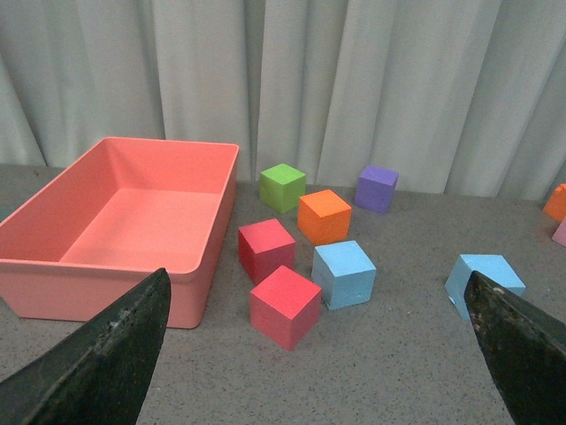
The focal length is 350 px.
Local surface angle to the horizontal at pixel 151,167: 89°
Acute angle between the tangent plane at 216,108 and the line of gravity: 2°
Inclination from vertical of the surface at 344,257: 89°
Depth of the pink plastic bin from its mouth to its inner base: 99 mm
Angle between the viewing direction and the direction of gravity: 58°
